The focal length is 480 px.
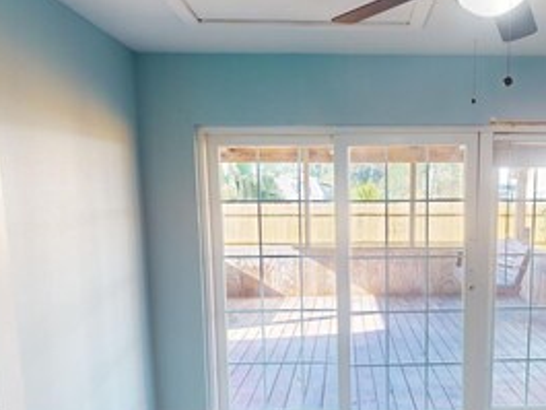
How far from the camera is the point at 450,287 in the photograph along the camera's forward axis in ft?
9.68

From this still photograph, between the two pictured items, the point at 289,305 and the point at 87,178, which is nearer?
the point at 87,178

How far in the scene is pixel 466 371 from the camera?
288cm

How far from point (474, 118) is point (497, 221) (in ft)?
2.14

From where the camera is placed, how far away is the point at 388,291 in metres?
3.04

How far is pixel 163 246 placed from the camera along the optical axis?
10.4 feet

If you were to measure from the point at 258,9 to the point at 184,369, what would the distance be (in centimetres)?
215

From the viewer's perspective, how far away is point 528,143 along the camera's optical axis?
2846 mm

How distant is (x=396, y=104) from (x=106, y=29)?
62.8 inches

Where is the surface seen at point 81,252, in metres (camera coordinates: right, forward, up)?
(-0.86, 2.45, -0.24)

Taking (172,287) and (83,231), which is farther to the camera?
(172,287)

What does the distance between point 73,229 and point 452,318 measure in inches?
87.2

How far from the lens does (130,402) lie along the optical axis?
2.82 metres

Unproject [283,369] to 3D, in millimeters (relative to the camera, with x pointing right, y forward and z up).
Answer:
(94, 3313, -1163)

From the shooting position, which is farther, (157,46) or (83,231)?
(157,46)

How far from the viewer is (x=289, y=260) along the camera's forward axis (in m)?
3.15

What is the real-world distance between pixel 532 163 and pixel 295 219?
5.02 feet

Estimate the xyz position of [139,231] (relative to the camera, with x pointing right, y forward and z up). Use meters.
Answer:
(-0.76, 3.08, -0.18)

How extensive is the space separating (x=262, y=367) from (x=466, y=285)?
4.89 feet

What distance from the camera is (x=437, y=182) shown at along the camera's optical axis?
9.70 feet

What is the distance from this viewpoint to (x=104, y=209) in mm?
2684
